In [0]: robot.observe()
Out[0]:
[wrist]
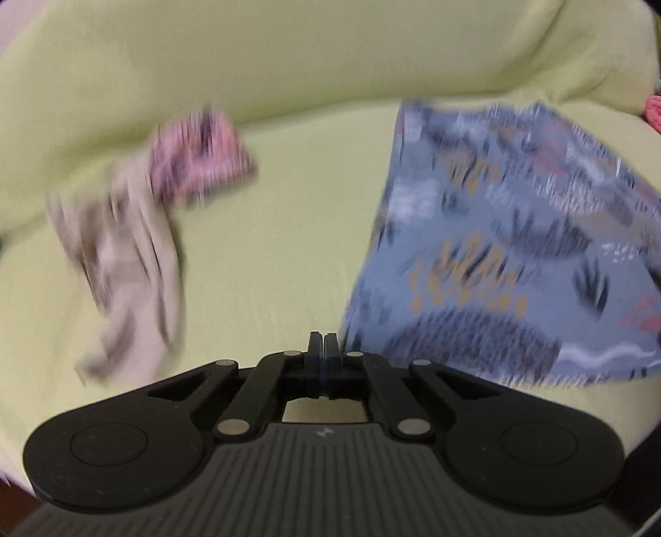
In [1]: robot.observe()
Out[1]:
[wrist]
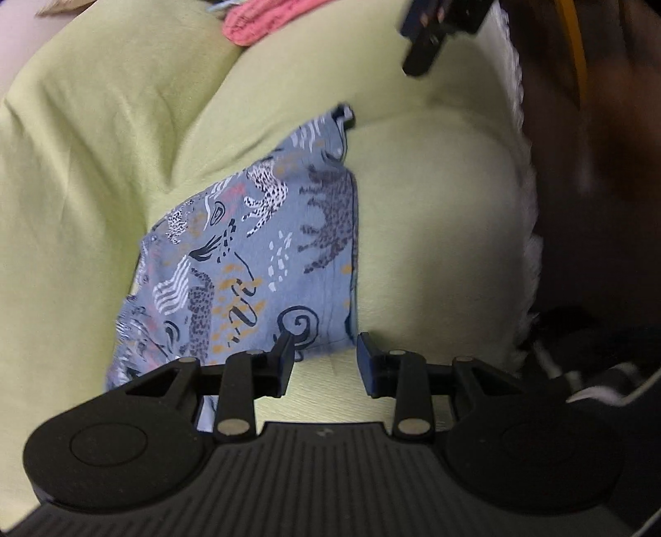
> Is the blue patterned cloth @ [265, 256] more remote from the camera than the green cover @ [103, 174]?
no
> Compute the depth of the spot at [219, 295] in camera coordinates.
26.6 cm
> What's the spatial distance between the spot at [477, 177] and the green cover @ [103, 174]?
64.5 cm
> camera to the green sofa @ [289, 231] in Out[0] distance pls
27.6 cm
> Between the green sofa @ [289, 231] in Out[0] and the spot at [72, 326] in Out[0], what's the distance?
24.4 cm
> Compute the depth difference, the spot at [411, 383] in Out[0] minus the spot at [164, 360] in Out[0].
-9.9 cm
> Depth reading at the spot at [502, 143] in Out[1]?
20.1 cm
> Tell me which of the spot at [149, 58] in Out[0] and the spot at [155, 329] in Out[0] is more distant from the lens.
the spot at [149, 58] in Out[0]
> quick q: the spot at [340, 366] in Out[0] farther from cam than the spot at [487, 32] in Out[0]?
no
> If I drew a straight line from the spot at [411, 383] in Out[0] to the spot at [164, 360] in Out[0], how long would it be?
17.3 cm
